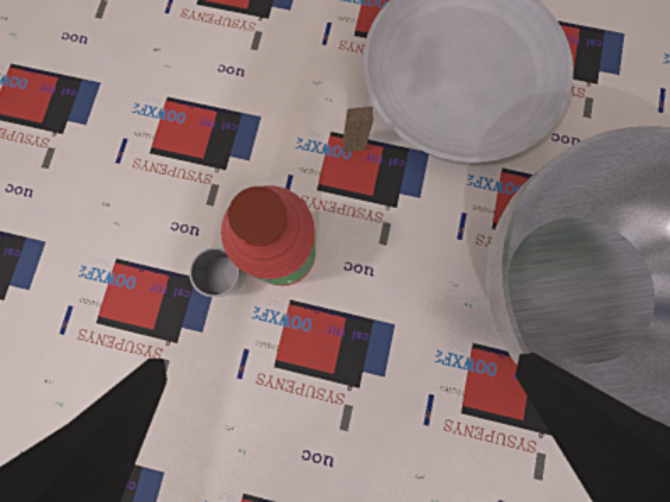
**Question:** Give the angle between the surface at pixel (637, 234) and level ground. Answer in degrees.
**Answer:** 43°

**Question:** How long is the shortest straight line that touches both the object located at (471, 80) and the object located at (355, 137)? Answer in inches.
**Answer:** 0.7 inches

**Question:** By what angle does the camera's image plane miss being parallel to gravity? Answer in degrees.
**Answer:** 81°

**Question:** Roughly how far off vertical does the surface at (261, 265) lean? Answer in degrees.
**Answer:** 31°

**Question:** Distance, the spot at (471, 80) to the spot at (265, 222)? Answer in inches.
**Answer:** 10.5 inches

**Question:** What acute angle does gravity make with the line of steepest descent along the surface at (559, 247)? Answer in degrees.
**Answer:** 90°

